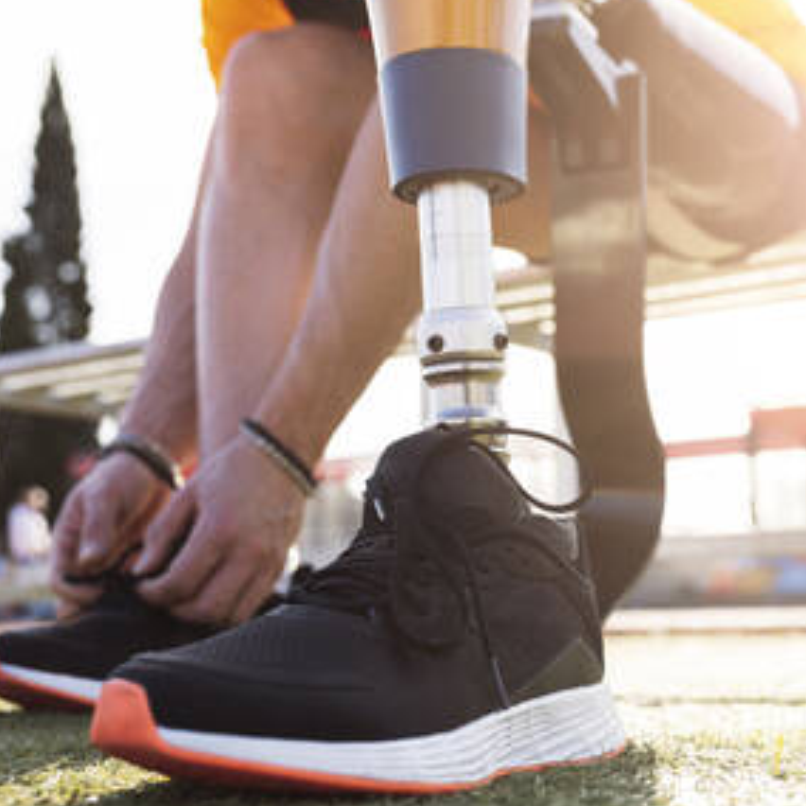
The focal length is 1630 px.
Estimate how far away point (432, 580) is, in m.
0.875
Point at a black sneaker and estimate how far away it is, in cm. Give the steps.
Location: (393, 651)
Edge pixels: (103, 747), (586, 583)
Span in pixels = √((586 - 103)² + (747 - 583)²) = 510 px
True span ≈ 26.9 cm
Distance from the camera = focal length × true span / span in pixels = 1630 × 26.9 / 510 = 86.0 cm
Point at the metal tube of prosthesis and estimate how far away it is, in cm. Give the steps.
Location: (458, 305)
Edge pixels: (452, 180), (466, 421)
Span in pixels = √((466 - 452)² + (421 - 180)²) = 241 px
True span ≈ 13.6 cm
Distance from the camera = focal length × true span / span in pixels = 1630 × 13.6 / 241 = 92.0 cm
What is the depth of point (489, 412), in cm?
91.8
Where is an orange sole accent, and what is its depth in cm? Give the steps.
Location: (222, 770)
Edge pixels: (92, 730), (620, 753)
Span in pixels = √((620 - 92)² + (753 - 730)²) = 529 px
True span ≈ 26.1 cm
Distance from the camera = focal length × true span / span in pixels = 1630 × 26.1 / 529 = 80.4 cm
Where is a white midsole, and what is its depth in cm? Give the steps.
Location: (446, 750)
Edge pixels: (174, 744), (622, 733)
Span in pixels = √((622 - 174)² + (744 - 733)²) = 448 px
True span ≈ 24.3 cm
Distance from the camera = focal length × true span / span in pixels = 1630 × 24.3 / 448 = 88.4 cm
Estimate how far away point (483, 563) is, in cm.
89.8
